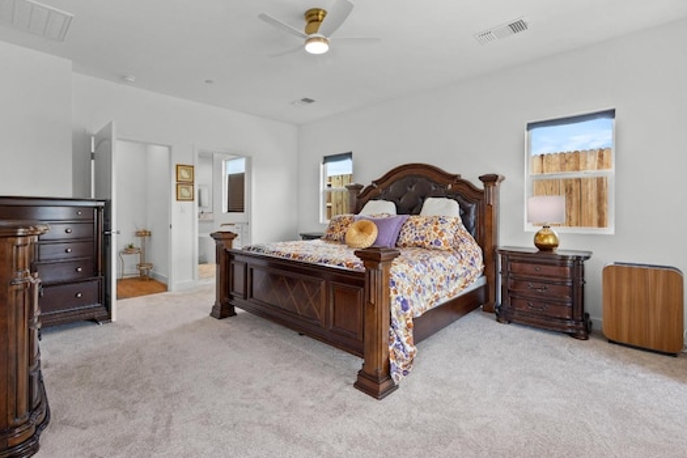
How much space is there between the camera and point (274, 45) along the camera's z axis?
11.0 feet

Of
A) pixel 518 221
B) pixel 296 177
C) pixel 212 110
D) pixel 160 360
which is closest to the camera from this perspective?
pixel 160 360

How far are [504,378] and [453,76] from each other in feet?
10.9

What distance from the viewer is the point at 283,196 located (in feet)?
21.2

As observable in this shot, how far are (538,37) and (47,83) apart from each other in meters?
4.91

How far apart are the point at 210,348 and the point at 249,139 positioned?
3.85 meters

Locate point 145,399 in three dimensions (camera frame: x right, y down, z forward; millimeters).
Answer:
(-1201, 1028, 2170)

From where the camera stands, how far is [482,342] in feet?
10.7

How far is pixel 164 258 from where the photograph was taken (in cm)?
559

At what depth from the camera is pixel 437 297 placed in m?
3.05

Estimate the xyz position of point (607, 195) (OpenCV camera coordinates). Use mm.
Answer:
(2541, -335, 3629)

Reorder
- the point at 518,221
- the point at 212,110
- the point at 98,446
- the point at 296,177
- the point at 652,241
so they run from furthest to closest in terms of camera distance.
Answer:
1. the point at 296,177
2. the point at 212,110
3. the point at 518,221
4. the point at 652,241
5. the point at 98,446

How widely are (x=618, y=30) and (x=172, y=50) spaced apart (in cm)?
417

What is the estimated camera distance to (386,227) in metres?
3.99

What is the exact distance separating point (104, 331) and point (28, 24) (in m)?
2.82

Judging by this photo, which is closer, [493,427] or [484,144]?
[493,427]

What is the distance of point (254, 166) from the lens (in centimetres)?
596

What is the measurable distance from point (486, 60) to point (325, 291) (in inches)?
119

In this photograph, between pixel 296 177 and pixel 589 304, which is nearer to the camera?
pixel 589 304

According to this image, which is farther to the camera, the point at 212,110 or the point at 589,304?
the point at 212,110

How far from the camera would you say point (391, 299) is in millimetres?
2460

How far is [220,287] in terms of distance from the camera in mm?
3831

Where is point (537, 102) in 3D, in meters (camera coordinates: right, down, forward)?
(2.07, -1.37, 3.93)
